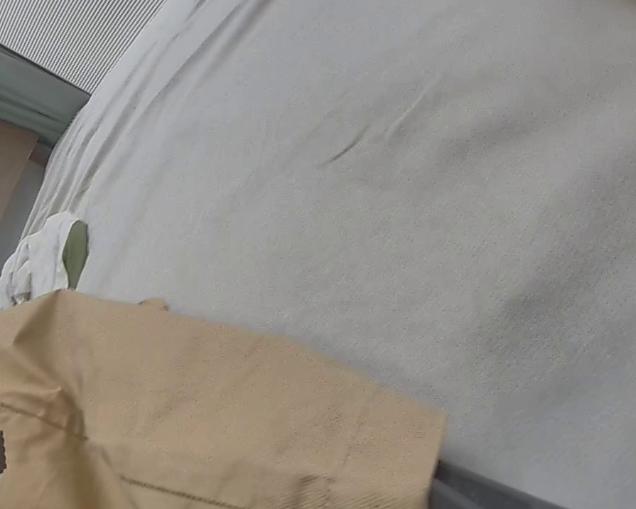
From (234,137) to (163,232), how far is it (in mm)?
104

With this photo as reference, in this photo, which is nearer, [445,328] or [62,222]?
[445,328]

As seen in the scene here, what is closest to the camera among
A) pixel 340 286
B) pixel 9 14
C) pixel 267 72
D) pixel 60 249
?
pixel 340 286

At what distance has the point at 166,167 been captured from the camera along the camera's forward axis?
0.347 meters

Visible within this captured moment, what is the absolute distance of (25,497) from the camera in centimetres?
12.1

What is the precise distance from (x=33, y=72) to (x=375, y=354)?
1.389m

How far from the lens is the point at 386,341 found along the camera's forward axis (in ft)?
0.491

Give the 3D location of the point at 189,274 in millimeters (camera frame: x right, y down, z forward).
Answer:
(-91, 15, 252)

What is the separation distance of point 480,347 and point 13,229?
1307 mm

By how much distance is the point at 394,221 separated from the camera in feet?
0.551

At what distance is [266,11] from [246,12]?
4.5 cm

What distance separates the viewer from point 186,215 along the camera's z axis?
285mm

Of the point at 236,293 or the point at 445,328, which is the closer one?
the point at 445,328

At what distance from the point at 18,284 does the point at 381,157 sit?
21.92 inches

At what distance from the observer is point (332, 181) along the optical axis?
200mm

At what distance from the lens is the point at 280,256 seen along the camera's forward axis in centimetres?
20.3

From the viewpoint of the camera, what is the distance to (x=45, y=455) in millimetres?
131

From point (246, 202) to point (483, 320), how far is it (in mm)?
163

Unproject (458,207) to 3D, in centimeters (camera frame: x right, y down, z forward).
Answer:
(5.7, -1.8, 15.1)

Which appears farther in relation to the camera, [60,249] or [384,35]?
[60,249]

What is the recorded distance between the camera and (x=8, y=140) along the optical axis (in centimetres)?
96.9

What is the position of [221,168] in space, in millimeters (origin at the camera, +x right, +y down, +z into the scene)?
(-73, -68, 278)

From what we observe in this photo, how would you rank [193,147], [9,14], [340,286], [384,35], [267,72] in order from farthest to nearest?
1. [9,14]
2. [193,147]
3. [267,72]
4. [384,35]
5. [340,286]
